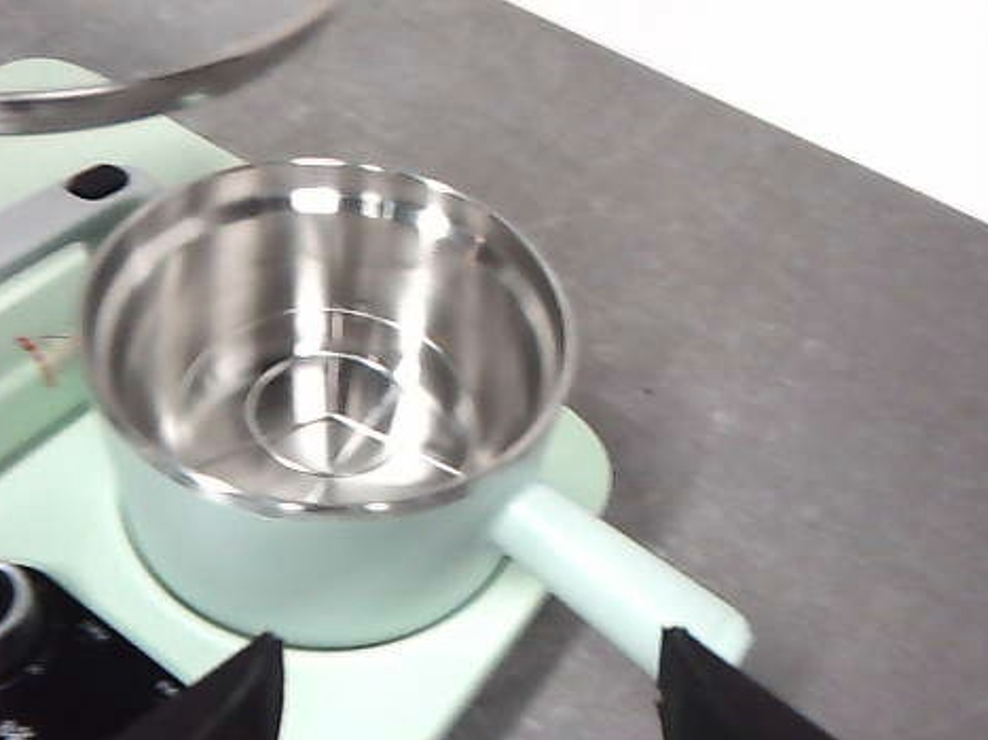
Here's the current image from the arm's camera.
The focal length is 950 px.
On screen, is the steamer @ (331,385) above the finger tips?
yes
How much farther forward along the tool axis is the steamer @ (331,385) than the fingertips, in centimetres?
22.0 centimetres
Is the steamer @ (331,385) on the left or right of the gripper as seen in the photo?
left
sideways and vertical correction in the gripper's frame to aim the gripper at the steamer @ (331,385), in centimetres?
5.0 centimetres to the left, 3.5 centimetres down
